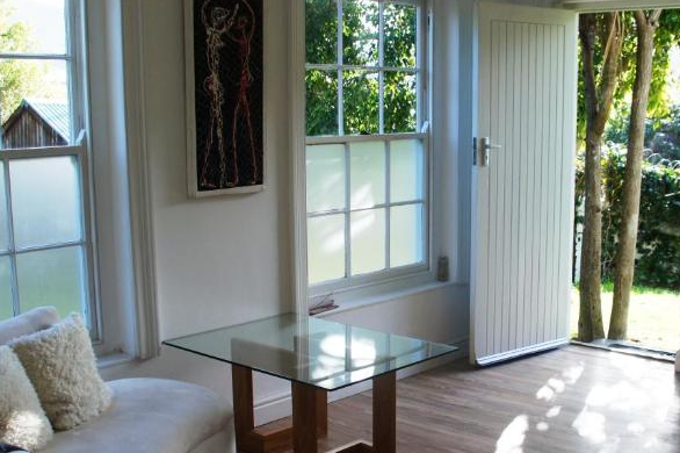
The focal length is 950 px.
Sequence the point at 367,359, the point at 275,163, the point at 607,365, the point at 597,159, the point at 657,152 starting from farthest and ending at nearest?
1. the point at 657,152
2. the point at 597,159
3. the point at 607,365
4. the point at 275,163
5. the point at 367,359

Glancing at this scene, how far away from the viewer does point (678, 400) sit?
15.4 feet

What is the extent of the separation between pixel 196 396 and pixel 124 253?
825mm

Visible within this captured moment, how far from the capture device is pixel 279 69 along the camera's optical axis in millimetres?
4404

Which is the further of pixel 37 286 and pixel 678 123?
pixel 678 123

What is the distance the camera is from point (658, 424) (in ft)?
14.2

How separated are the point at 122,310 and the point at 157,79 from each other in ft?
3.17

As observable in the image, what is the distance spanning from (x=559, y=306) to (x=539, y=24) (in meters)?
1.70

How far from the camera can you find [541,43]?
546 cm

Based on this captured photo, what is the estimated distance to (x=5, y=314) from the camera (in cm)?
368

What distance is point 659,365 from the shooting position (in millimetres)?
5328

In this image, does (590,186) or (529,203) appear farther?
(590,186)

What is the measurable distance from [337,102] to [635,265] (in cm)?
434

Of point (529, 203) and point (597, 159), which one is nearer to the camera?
point (529, 203)

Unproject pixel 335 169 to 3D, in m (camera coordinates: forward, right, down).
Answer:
(4.94, -0.02, -0.30)

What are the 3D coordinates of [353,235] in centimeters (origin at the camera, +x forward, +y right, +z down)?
(507, 7, 5)

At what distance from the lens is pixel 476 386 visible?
499 cm

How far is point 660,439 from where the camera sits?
163 inches

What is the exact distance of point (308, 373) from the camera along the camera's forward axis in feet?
11.2

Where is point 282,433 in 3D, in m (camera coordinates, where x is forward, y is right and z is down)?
(4.12, -0.25, 0.90)

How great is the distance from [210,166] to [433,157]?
172cm

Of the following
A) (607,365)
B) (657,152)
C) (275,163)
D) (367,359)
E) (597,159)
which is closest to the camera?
(367,359)

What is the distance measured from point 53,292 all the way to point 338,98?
1.80 metres
